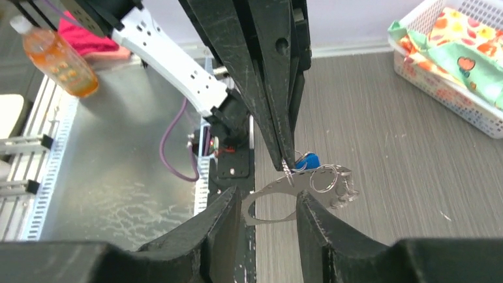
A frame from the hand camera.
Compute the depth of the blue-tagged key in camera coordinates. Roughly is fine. From the lens, the blue-tagged key is about 0.20 m away.
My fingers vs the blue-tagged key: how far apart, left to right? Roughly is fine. Centering the tool tip on the blue-tagged key calls for a sideways translation of 0.03 m right.
